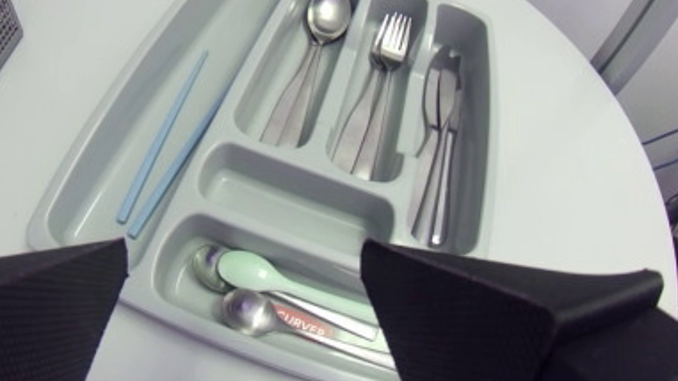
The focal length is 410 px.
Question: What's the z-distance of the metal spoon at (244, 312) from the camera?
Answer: The estimated depth of the metal spoon at (244, 312) from the camera is 23.1 centimetres.

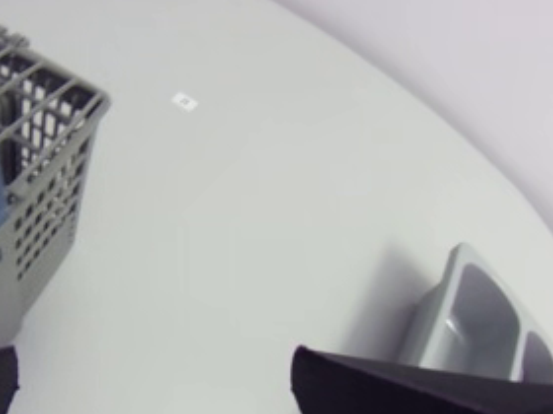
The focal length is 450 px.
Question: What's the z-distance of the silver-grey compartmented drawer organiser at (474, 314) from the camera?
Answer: The estimated depth of the silver-grey compartmented drawer organiser at (474, 314) from the camera is 33.3 centimetres.

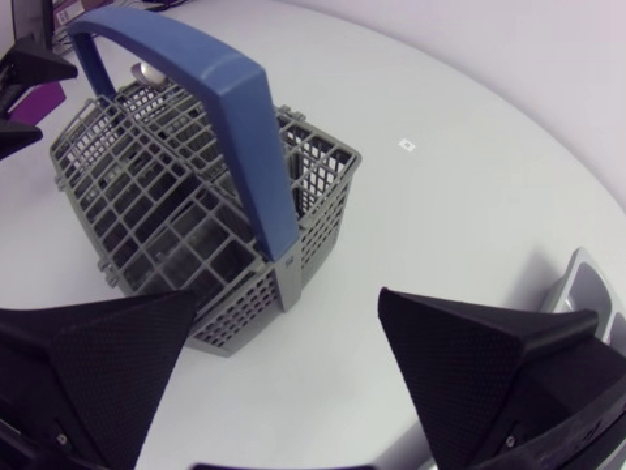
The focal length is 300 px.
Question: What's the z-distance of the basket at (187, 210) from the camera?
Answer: The estimated depth of the basket at (187, 210) from the camera is 14.7 centimetres.

